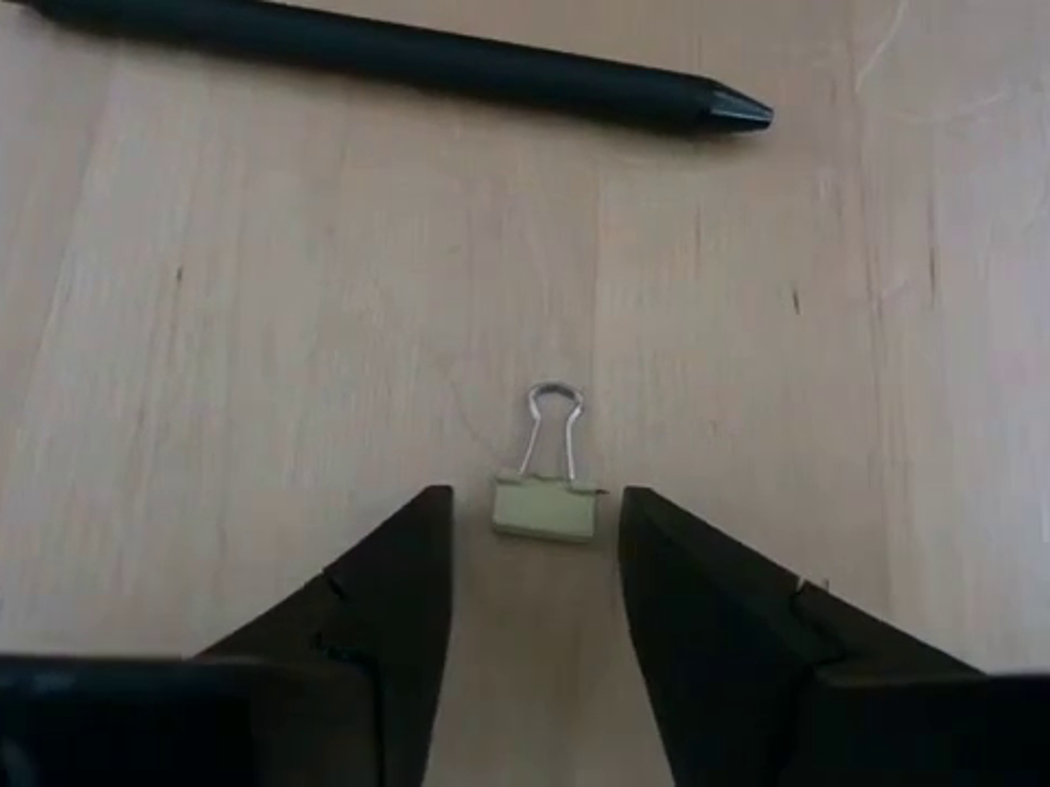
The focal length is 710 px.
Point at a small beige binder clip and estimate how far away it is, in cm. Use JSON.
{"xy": [545, 506], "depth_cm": 10.3}
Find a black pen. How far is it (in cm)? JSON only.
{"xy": [659, 99], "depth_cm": 11.5}
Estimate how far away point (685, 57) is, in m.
0.121
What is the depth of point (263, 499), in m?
0.103
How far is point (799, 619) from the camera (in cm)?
6.7
